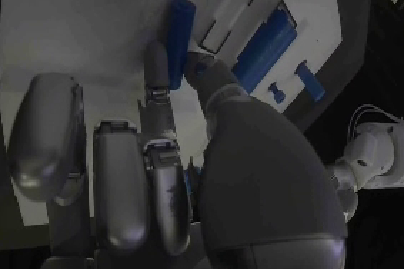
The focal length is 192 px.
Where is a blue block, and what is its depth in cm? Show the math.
Pixel: (261, 50)
Edge pixels: (252, 37), (278, 58)
Size in pixels = √((278 − 252)² + (58 − 37)²) = 33 px
Real size ≈ 2.4 cm
Distance from the camera = focal length × real size / size in pixels = 192 × 2.4 / 33 = 14.0 cm
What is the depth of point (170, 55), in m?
0.125
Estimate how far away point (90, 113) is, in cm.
13.2
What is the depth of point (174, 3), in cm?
10.5
